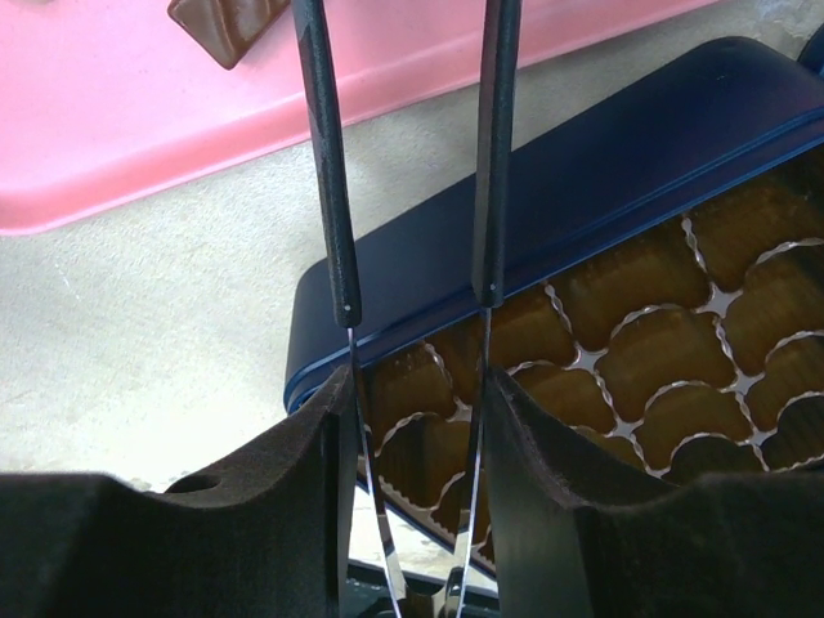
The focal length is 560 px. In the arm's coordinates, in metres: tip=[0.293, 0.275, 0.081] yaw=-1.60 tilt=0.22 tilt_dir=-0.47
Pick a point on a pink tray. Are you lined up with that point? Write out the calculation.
Pink tray: at (54, 106)
Where the gripper would land: (418, 349)
Error right in the picture ≈ -0.099 m
Error up in the picture ≈ 0.053 m
Picture right, in the arm's axes = (cos(yaw), sin(yaw)) = (cos(-1.60), sin(-1.60)) = (-0.029, -1.000)
Picture up, in the arm's axes = (-sin(yaw), cos(yaw)) = (1.000, -0.029)
Move = error right × picture right + error up × picture up = -0.099 × (-0.029, -1.000) + 0.053 × (1.000, -0.029) = (0.056, 0.097) m
New position = tip + move = (0.293, 0.275) + (0.056, 0.097) = (0.349, 0.372) m
Length of the move = √(0.056² + 0.097²) = 0.112 m
Lined up (within 0.02 m)? 0.112 ≥ 0.02, so no
